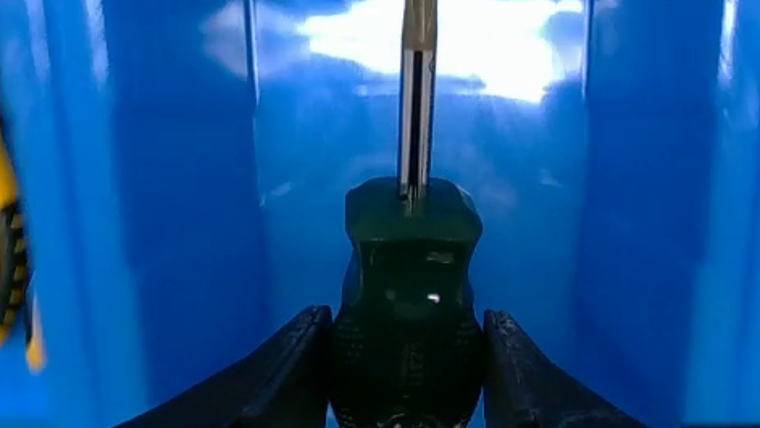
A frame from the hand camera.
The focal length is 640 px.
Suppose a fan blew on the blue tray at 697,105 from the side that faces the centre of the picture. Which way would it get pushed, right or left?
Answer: right
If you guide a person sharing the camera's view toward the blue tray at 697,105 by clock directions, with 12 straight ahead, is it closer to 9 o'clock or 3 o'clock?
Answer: 3 o'clock
